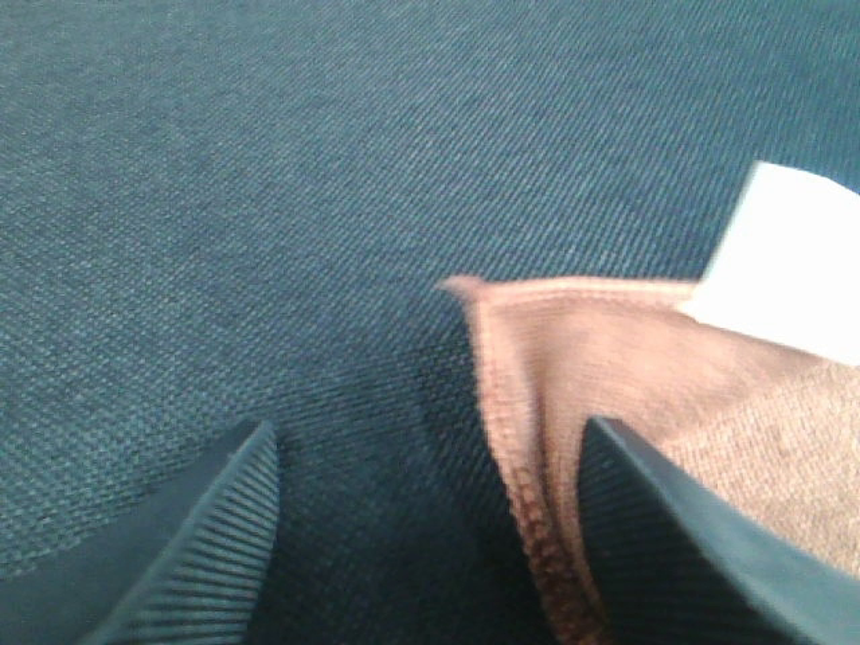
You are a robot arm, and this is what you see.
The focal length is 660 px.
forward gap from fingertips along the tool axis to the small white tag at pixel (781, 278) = 41 millimeters
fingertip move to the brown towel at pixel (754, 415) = 66 millimeters to the right, 2 millimeters up, 15 millimeters forward
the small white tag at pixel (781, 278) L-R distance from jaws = 81 millimeters to the right
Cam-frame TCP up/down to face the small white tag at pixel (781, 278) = up
